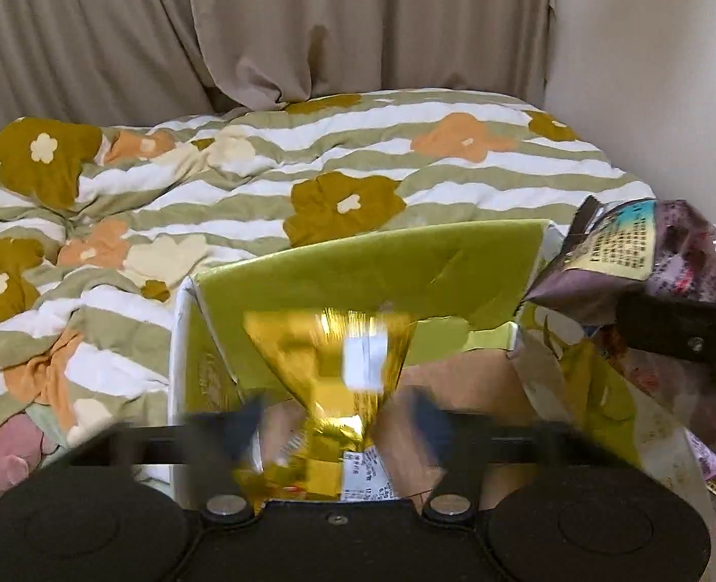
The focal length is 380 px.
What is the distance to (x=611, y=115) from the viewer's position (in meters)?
0.937

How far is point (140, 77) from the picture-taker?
0.896m

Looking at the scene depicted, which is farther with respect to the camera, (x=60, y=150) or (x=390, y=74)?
(x=390, y=74)

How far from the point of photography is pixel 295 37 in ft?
3.006

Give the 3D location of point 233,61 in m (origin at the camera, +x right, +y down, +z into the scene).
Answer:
(-0.346, -0.666, 0.907)

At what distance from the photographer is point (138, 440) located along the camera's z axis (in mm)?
78

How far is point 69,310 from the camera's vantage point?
19.04 inches

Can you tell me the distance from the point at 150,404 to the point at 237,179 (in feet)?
1.705

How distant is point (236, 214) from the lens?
0.698 meters

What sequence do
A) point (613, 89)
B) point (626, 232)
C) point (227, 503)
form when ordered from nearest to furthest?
1. point (227, 503)
2. point (626, 232)
3. point (613, 89)

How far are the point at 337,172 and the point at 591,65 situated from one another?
3.241ft

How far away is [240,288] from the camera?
211mm

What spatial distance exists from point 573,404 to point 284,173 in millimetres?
733

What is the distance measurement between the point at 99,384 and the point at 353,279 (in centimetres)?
41.7

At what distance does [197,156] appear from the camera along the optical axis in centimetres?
77.5

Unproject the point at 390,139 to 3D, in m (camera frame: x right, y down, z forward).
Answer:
(0.081, -0.367, 0.871)

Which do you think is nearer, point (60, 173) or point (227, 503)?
point (227, 503)

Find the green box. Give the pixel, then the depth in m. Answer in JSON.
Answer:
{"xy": [371, 271], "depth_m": 0.237}
